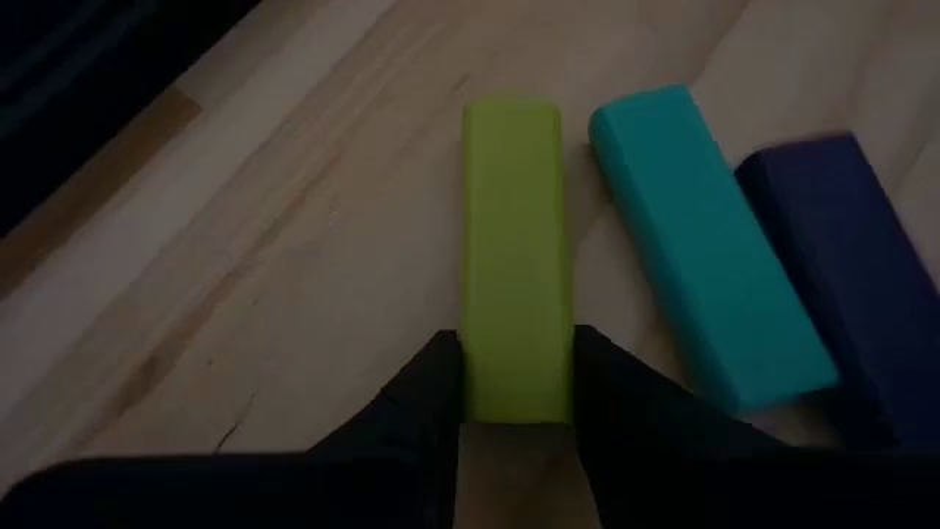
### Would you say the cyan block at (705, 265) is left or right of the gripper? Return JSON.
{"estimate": "right"}

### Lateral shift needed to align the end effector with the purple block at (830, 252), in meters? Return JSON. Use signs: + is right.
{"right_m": 0.061}

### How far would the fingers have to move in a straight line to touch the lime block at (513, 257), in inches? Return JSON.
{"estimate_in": 0.9}

